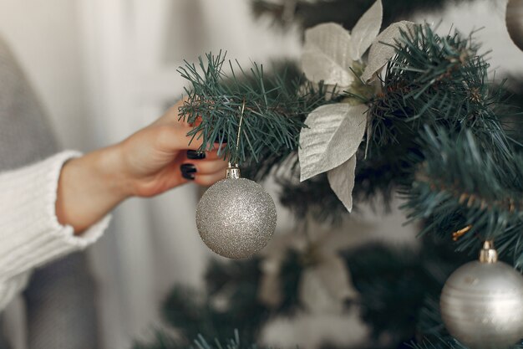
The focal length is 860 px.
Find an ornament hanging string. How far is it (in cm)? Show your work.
Location: (238, 137)
Edge pixels: (234, 166), (244, 97)
Apparent size = √((244 - 234)² + (166 - 97)²) = 70 px
Physical size ≈ 5.3 cm
Distance = focal length × physical size / apparent size = 860 × 5.3 / 70 = 65.1 cm
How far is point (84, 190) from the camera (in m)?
0.897
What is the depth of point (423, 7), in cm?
89.1
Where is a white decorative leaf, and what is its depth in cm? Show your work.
Location: (330, 137)
Edge pixels: (300, 178), (358, 105)
Apparent size = √((358 - 300)² + (178 - 105)²) = 93 px
Physical size ≈ 7.0 cm
Distance = focal length × physical size / apparent size = 860 × 7.0 / 93 = 64.7 cm
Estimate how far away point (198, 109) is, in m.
0.628
